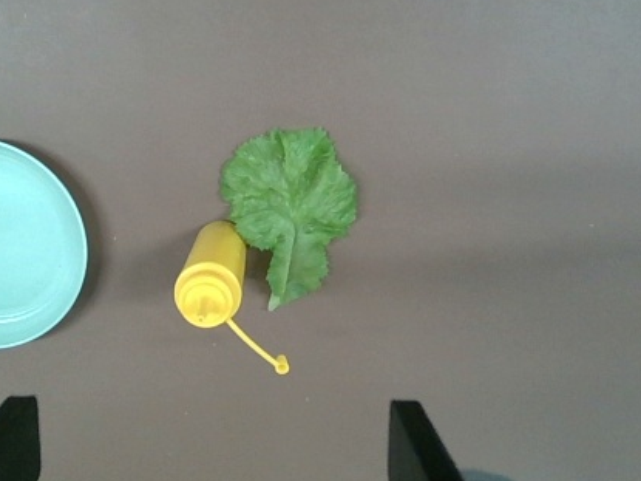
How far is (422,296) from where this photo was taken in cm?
58.4

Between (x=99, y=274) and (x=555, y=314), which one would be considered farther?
(x=555, y=314)

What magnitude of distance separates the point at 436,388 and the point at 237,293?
278mm

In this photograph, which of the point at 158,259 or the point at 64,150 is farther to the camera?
the point at 158,259

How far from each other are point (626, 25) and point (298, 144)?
302mm

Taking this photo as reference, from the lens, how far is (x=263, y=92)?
518 mm

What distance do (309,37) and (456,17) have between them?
5.02 inches

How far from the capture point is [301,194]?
0.533 metres

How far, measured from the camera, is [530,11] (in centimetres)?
52.0

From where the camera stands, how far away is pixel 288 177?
0.526m

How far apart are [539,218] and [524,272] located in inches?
2.10

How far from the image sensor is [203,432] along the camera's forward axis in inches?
23.81

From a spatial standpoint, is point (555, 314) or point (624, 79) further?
point (555, 314)

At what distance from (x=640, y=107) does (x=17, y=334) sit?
603 mm

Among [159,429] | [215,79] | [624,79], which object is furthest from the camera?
[159,429]

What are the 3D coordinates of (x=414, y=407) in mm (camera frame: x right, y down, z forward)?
(22, 39, 148)

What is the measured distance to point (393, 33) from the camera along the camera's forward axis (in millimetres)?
515

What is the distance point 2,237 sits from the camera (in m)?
0.526

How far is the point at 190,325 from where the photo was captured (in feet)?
1.878

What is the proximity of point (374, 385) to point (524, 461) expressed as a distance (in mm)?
176

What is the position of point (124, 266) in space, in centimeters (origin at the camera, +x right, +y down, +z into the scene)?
(-18.5, 2.5, 55.0)

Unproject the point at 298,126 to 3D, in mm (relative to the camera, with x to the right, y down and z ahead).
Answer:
(-20, -102, 530)

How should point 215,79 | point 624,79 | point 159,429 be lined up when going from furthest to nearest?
point 159,429
point 624,79
point 215,79
